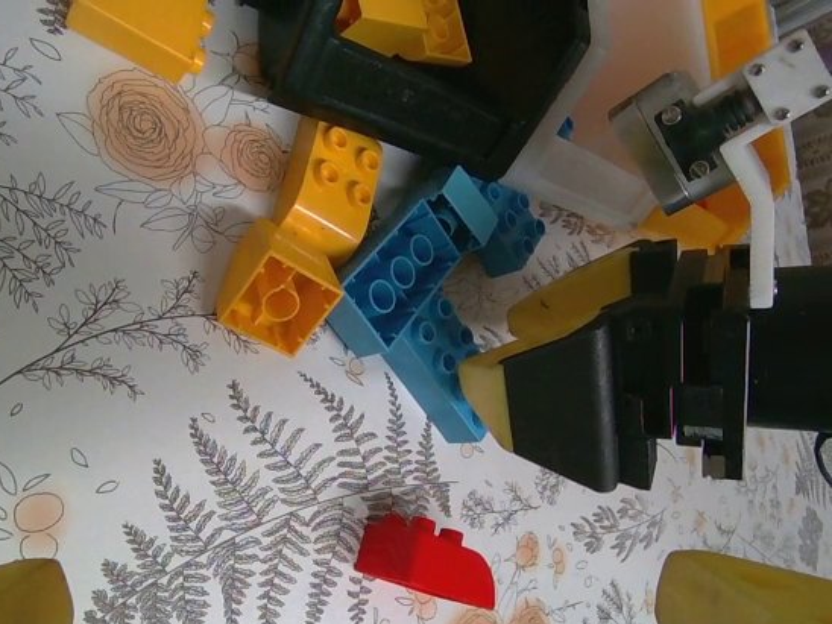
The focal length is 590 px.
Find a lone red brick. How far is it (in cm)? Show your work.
Pixel: (425, 560)
Edge pixels: (363, 536), (494, 577)
Apparent span = sqrt((494 - 363)**2 + (577 - 536)**2) = 137 px
Actual span ~ 5.3 cm
Depth = focal length * actual span / apparent span = 590 * 5.3 / 137 = 22.8 cm
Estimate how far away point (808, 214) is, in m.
0.71
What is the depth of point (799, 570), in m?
0.52
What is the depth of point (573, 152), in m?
0.29
